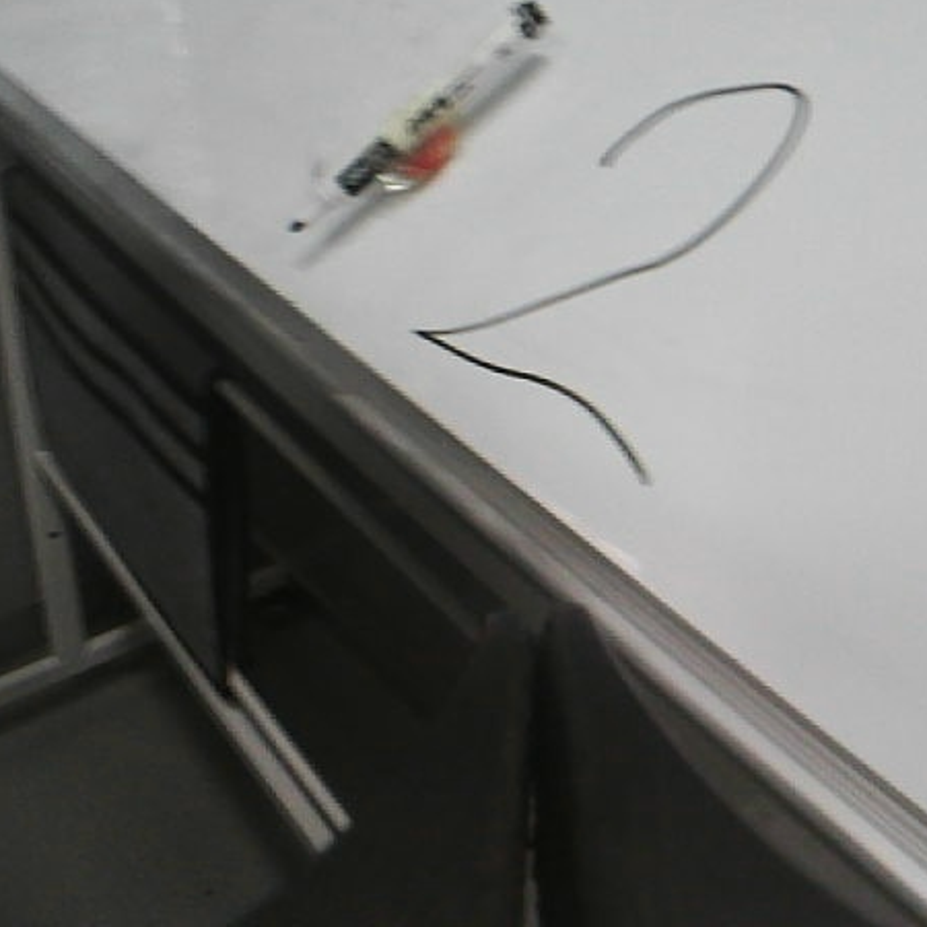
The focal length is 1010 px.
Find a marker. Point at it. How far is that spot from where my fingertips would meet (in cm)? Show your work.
Where the fingertips would meet: pixel (553, 685), depth ≈ 11.7 cm
Marker: pixel (495, 60), depth ≈ 41.6 cm
Ahead = object depth - fingertip depth = 41.6 - 11.7 = 29.9 cm
Right of the fingertips ≈ -2.2 cm
Down from the fingertips ≈ -17.6 cm
Distance = sqrt(ahead^2 + right^2 + down^2) = sqrt(29.9^2 + (-2.2)^2 + (-17.6)^2) = 34.8 cm
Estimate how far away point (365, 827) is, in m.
0.071
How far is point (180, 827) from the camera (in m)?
1.191
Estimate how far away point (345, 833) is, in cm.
7.1
